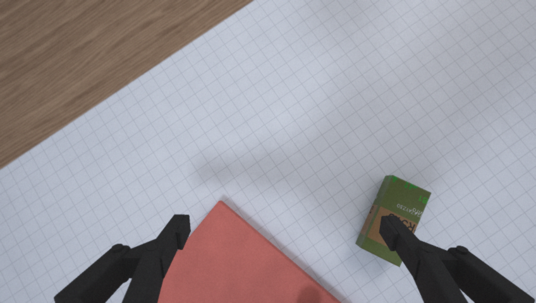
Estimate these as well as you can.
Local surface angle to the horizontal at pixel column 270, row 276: 0 deg
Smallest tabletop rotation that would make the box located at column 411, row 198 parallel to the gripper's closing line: 65 deg
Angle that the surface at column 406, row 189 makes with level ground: 0 deg
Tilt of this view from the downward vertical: 8 deg
